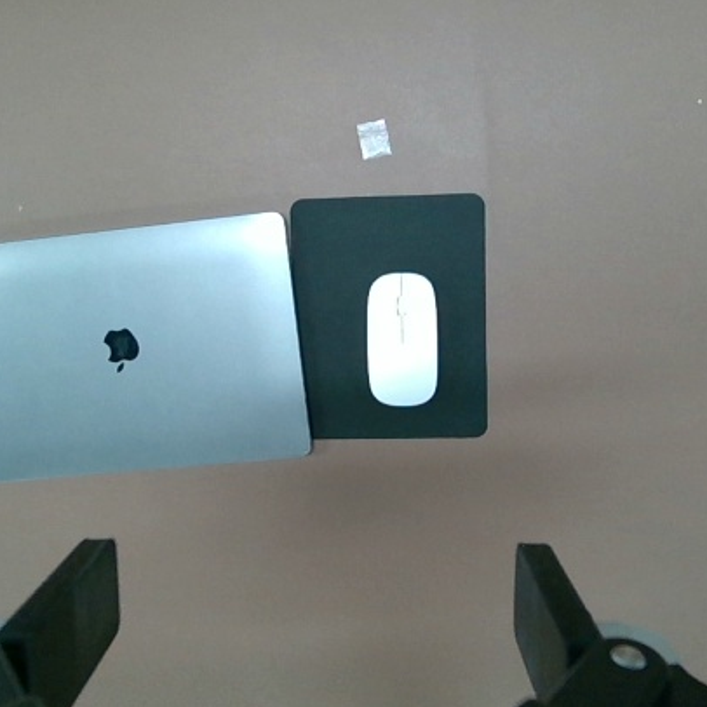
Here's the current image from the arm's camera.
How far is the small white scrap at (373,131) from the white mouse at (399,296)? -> 139 millimeters.
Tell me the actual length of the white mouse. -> 113 millimeters.
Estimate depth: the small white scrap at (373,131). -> 559 millimeters.
